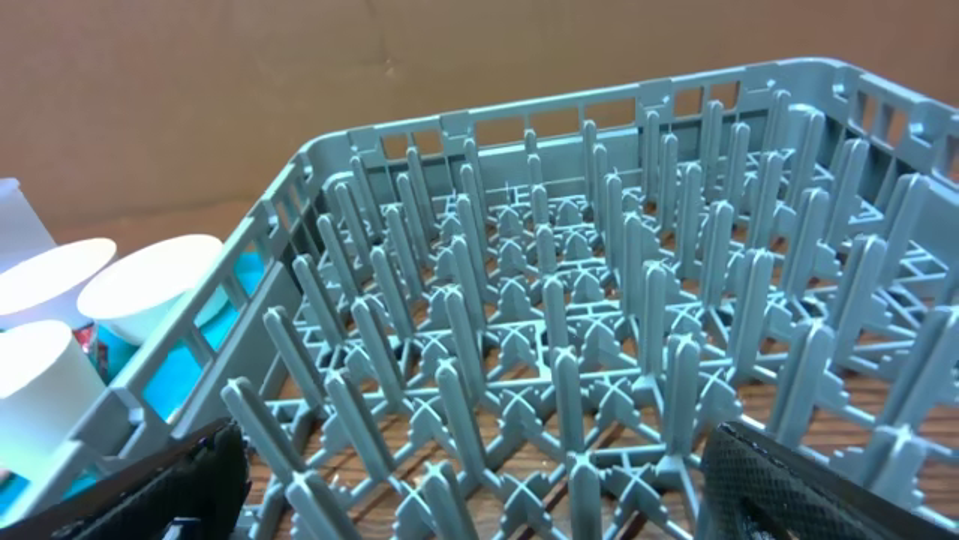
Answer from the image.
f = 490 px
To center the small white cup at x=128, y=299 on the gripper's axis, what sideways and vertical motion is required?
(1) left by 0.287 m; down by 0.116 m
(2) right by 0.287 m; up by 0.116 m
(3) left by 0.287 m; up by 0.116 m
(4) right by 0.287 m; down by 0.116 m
(1) left by 0.287 m; down by 0.116 m

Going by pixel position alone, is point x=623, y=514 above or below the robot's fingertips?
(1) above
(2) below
(2) below

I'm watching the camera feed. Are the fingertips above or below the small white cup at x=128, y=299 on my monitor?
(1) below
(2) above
(1) below

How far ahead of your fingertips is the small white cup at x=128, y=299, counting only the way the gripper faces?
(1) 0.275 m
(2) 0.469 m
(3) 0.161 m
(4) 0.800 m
(1) 0.275 m

